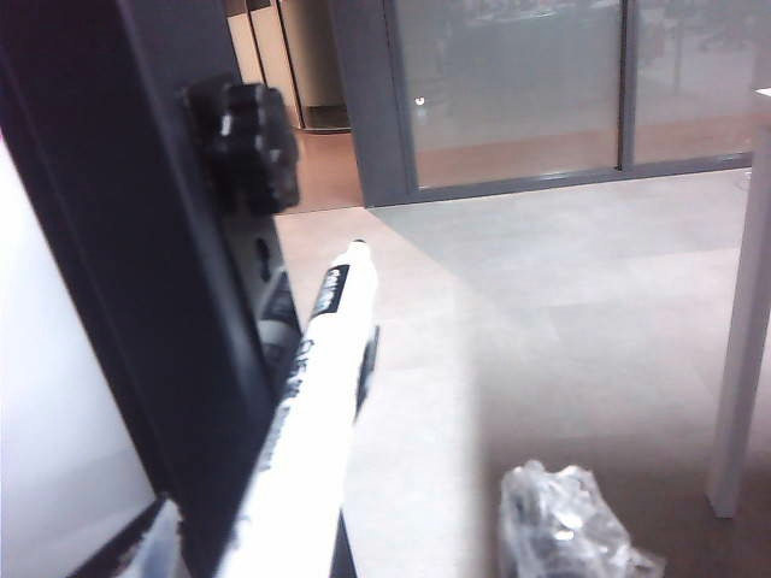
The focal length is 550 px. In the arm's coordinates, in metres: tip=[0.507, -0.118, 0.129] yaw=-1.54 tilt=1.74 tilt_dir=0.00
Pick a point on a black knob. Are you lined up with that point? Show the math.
Black knob: pixel (247, 137)
Where the gripper would land if it went straight down: (341, 500)
Error right in the picture ≈ -0.007 m
Error up in the picture ≈ 0.015 m
Picture right, in the arm's axes = (cos(yaw), sin(yaw)) = (cos(-1.54), sin(-1.54)) = (0.031, -1.000)
Picture up, in the arm's axes = (-sin(yaw), cos(yaw)) = (1.000, 0.031)
Move = error right × picture right + error up × picture up = -0.007 × (0.031, -1.000) + 0.015 × (1.000, 0.031) = (0.015, 0.007) m
New position = tip + move = (0.507, -0.118) + (0.015, 0.007) = (0.522, -0.111) m
Distance to move = √(0.015² + 0.007²) = 0.017 m
Lined up (within 0.02 m)? 0.017 < 0.02, so yes
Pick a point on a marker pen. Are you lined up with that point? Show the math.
Marker pen: pixel (319, 375)
Where the gripper would land if it went straight down: (341, 500)
Error right in the picture ≈ -0.004 m
Error up in the picture ≈ 0.019 m
Picture right, in the arm's axes = (cos(yaw), sin(yaw)) = (cos(-1.54), sin(-1.54)) = (0.031, -1.000)
Picture up, in the arm's axes = (-sin(yaw), cos(yaw)) = (1.000, 0.031)
Move = error right × picture right + error up × picture up = -0.004 × (0.031, -1.000) + 0.019 × (1.000, 0.031) = (0.019, 0.005) m
New position = tip + move = (0.507, -0.118) + (0.019, 0.005) = (0.526, -0.113) m
Distance to move = √(0.019² + 0.005²) = 0.01965 m
Lined up (within 0.02 m)? 0.01965 < 0.02, so yes
